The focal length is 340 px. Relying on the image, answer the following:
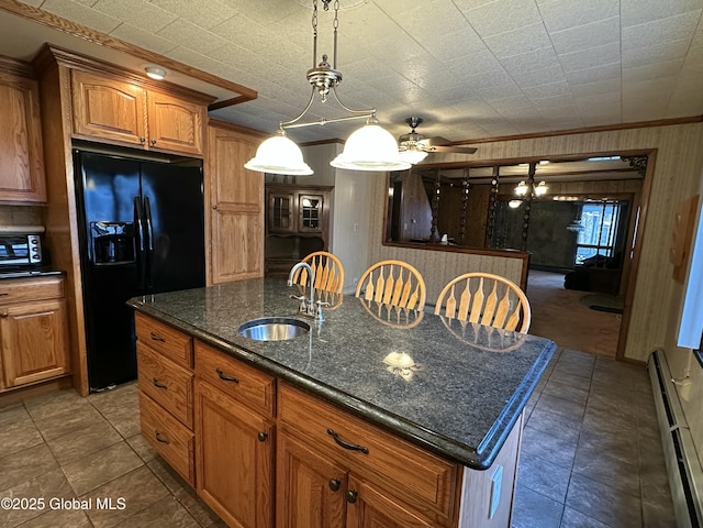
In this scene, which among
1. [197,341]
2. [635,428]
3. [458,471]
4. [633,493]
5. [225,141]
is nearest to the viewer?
[458,471]

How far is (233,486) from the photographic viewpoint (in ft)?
4.46

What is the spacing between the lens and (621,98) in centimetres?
280

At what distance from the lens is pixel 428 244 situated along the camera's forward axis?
519 cm

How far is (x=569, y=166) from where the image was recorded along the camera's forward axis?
6125 mm

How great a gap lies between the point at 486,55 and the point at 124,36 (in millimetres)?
2237

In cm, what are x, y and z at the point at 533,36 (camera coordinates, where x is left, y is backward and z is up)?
(-103, -193, 128)

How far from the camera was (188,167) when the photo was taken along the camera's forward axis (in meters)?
2.90

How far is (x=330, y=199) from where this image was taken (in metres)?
4.75

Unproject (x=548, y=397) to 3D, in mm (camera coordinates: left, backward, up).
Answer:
(-1596, -2768, -1080)

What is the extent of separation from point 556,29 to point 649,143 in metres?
2.42

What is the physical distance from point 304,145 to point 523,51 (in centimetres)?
349

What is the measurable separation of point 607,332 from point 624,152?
93.8 inches

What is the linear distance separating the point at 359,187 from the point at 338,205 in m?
0.60

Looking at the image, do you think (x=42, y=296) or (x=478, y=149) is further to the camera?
(x=478, y=149)

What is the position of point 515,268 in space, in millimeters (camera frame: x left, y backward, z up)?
(-2103, -4379, -63)

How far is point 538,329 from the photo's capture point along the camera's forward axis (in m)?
4.55

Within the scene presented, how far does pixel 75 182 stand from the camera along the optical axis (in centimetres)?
231

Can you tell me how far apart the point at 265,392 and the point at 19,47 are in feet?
8.94

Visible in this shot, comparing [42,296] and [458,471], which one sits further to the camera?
[42,296]

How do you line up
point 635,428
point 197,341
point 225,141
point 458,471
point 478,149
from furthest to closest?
point 478,149 → point 225,141 → point 635,428 → point 197,341 → point 458,471

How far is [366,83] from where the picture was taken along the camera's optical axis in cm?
269

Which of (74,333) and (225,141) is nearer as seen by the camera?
(74,333)
